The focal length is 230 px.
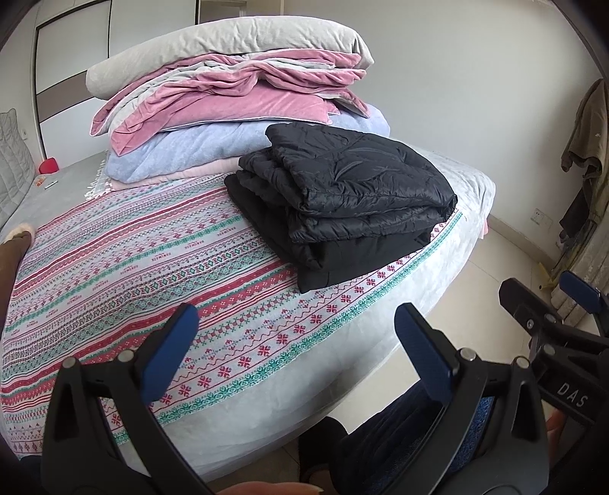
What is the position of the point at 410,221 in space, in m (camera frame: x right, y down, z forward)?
(0.169, -0.032, 0.320)

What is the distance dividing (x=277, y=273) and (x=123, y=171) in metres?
0.601

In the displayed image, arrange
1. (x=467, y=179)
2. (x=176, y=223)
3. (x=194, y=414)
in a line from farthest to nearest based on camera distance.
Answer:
(x=467, y=179), (x=176, y=223), (x=194, y=414)

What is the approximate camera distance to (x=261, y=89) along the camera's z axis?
563 millimetres

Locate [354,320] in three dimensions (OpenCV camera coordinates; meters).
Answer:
(0.083, 0.112, 0.318)

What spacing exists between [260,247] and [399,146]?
337mm

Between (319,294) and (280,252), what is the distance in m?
0.103

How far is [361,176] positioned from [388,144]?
171 millimetres

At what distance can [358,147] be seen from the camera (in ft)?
1.185

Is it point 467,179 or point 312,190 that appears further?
point 467,179

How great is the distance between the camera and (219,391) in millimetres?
220

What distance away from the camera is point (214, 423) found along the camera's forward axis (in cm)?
19.4

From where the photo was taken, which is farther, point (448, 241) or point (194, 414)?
point (448, 241)

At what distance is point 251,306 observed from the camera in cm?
31.7

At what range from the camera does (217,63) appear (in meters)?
0.494

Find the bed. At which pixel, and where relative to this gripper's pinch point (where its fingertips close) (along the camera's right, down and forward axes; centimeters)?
(342,365), offset (6.4, 13.9, 16.5)

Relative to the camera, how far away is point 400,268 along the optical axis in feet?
1.303

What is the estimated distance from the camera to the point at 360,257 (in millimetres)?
324
